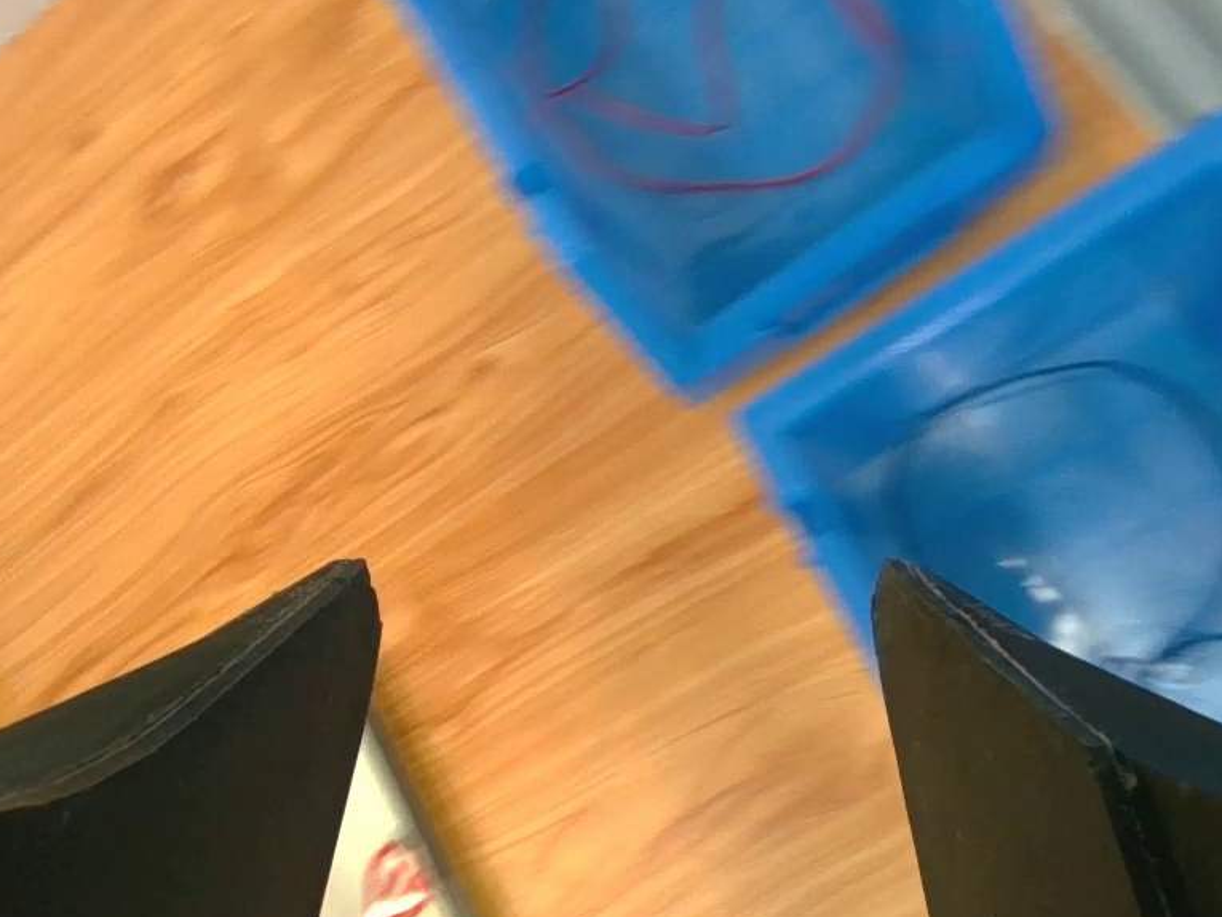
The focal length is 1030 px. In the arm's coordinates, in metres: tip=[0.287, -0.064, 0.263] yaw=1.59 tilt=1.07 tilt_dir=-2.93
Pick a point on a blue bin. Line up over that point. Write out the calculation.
Blue bin: pixel (735, 56)
Going straight down, the gripper lands at: (853, 608)
Gap right in the image ≈ -0.038 m
Gap up in the image ≈ 0.225 m
Image right, in the arm's axes = (cos(yaw), sin(yaw)) = (cos(1.59), sin(1.59)) = (-0.019, 1.000)
Image up, in the arm's axes = (-sin(yaw), cos(yaw)) = (-1.000, -0.019)
Move = gap right * image right + gap up * image up = -0.038 * (-0.019, 1.000) + 0.225 * (-1.000, -0.019) = (-0.224, -0.042) m
Target = tip + move = (0.287, -0.064) + (-0.224, -0.042) = (0.063, -0.106) m
Distance to move = sqrt((-0.224)^2 + (-0.042)^2) = 0.228 m
Lined up already (within 0.02 m)? 0.228 >= 0.02, so no
